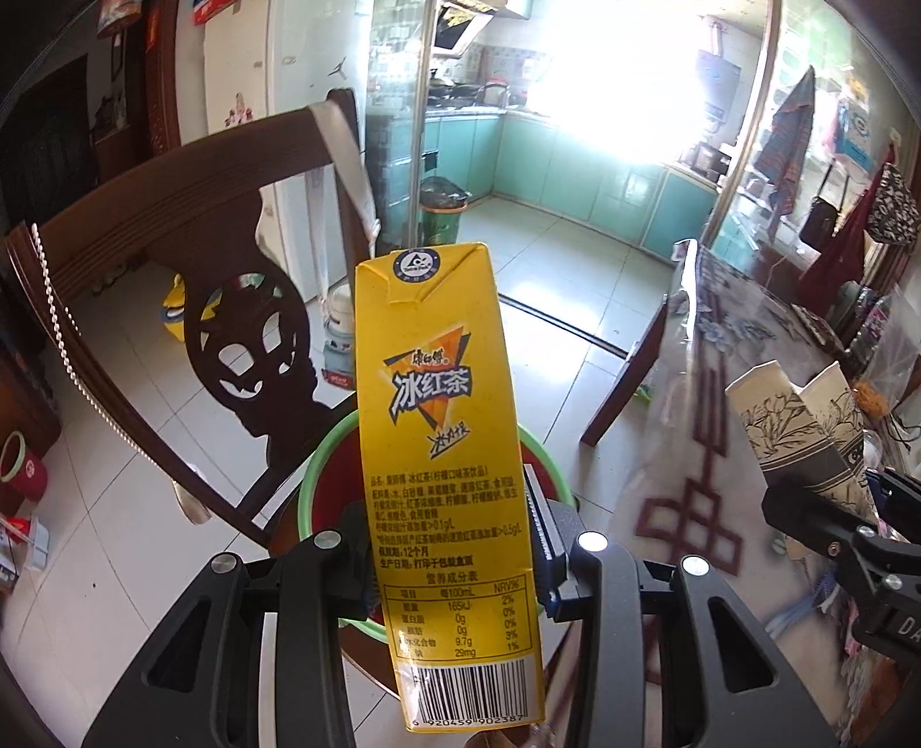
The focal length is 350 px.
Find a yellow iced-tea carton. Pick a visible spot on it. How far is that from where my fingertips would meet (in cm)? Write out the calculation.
Where the fingertips would meet: pixel (460, 479), depth ≈ 13.1 cm
Yellow iced-tea carton: pixel (436, 406), depth ≈ 7.8 cm
Ahead = object depth - fingertip depth = 7.8 - 13.1 = -5.3 cm
Right of the fingertips ≈ -0.5 cm
Down from the fingertips ≈ -3.1 cm
Distance = √(ahead² + right² + down²) = √((-5.3)² + (-0.5)² + (-3.1)²) = 6.2 cm
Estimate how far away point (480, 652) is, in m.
0.065
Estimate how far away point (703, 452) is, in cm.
25.6
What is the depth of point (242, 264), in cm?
31.4
